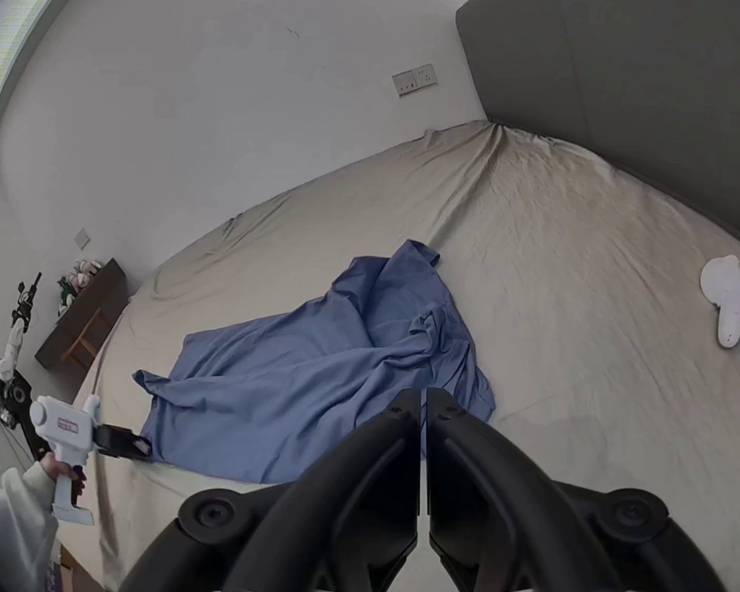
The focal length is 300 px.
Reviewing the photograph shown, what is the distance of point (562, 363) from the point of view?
25.2 cm

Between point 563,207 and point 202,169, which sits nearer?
point 563,207

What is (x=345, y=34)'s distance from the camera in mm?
873

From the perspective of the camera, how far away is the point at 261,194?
1.30m

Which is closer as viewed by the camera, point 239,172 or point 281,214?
point 281,214

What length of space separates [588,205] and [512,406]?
0.38m

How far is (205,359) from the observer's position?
1.784ft

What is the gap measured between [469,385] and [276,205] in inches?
43.78

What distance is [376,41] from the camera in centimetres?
89.1

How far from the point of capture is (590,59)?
321mm

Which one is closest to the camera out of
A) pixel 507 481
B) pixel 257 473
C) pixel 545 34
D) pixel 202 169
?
pixel 507 481

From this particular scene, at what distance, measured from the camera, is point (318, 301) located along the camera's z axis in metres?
0.50

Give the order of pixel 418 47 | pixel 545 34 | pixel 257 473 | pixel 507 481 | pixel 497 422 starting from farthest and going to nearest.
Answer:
pixel 418 47 > pixel 545 34 > pixel 257 473 > pixel 497 422 > pixel 507 481

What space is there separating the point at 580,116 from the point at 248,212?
1339mm

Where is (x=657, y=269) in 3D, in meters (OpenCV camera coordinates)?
(0.356, -0.025, 0.252)

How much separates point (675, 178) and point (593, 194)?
6.32 inches

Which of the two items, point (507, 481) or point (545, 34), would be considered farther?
point (545, 34)

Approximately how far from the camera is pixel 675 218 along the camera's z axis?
27.8 cm

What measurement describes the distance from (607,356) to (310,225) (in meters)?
0.77

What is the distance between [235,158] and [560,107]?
1281mm

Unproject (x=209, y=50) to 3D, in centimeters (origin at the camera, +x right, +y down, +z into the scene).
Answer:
(-74.3, -99.5, 86.8)

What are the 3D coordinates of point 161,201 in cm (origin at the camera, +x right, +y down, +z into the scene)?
(-111.0, -45.5, 128.0)

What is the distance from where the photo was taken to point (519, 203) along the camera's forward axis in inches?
18.95
